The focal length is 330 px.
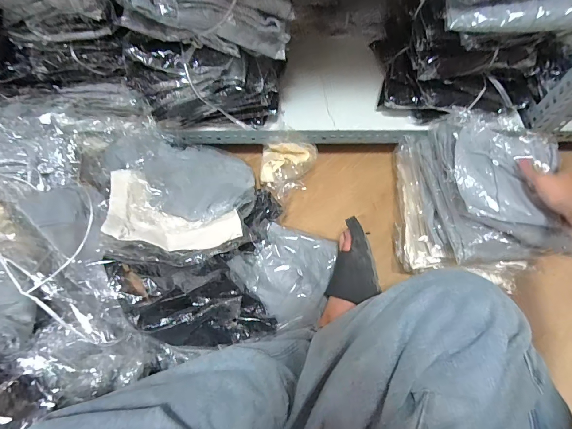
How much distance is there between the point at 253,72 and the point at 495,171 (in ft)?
1.55

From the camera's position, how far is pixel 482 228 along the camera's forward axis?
0.51 metres

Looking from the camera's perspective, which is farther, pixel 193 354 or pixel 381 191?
pixel 381 191

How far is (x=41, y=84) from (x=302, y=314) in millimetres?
722

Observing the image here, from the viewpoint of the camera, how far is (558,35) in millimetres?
555

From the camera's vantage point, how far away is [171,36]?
1.900ft

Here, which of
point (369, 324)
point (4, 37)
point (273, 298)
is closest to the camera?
point (369, 324)

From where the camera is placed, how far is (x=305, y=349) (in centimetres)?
49.8

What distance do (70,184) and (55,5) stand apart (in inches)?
11.30

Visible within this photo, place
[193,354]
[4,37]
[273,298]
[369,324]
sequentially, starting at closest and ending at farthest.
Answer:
[369,324]
[193,354]
[273,298]
[4,37]

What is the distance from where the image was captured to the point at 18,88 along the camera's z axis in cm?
71.0

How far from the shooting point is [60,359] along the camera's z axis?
0.44m

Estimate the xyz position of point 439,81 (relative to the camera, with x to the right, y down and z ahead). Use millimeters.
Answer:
(308, -266, 644)

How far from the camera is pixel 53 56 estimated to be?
0.63 meters

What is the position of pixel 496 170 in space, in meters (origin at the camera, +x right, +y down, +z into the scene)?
(0.366, -0.076, 0.556)

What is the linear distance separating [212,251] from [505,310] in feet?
1.41

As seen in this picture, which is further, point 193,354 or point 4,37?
point 4,37

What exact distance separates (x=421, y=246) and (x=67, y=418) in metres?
0.55

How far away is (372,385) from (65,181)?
576mm

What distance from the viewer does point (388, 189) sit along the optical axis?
0.71 m

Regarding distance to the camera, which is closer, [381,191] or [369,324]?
[369,324]

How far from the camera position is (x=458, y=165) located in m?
0.56

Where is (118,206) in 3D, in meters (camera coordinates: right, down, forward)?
(-0.293, -0.014, 0.590)
